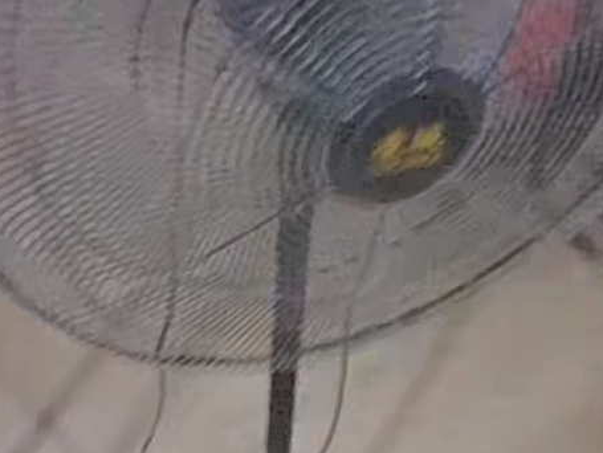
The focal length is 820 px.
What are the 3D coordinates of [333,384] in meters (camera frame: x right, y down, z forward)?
(0.068, 0.366, 1.881)

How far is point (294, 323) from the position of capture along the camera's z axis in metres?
0.99

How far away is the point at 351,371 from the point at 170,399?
460 mm

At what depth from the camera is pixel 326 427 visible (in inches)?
71.61

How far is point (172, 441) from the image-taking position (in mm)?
1632

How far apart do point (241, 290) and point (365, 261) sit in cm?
14.6

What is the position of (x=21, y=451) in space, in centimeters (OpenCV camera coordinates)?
(-63.4, 51.1, 174.7)

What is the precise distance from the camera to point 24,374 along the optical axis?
6.293 ft

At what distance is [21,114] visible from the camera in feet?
2.05

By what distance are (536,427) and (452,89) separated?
4.543 feet

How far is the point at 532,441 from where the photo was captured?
185.4cm

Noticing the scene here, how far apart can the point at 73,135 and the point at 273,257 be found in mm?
350

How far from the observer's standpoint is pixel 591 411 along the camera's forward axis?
1.99m

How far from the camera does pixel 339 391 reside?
6.160 ft

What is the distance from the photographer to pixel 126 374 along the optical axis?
1868 millimetres

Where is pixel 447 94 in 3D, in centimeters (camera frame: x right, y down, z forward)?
(10.7, -9.8, 66.0)
